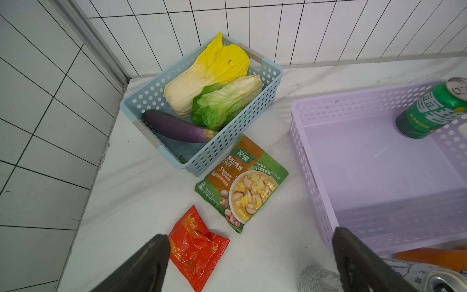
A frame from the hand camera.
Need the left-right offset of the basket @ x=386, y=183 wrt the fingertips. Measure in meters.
Something like 0.289 m right.
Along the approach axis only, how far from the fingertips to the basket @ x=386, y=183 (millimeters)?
198 mm from the fingertips.
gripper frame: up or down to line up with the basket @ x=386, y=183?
To aim directly at the basket @ x=386, y=183, the end effector must shift, in its own frame, down.
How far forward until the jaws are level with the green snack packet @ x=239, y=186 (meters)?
0.192 m.
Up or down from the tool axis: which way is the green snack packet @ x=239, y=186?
The gripper should go down.
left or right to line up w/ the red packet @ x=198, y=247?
For the red packet @ x=198, y=247, it's left.
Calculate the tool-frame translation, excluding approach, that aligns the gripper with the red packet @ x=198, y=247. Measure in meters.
Move the gripper 0.072 m left and 0.174 m down.
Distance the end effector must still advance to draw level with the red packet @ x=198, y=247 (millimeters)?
The red packet @ x=198, y=247: 109 mm.
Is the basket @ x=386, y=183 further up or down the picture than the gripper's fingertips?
In the picture, the basket @ x=386, y=183 appears further up.
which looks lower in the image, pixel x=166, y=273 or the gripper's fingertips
Pixel x=166, y=273 is lower in the image.
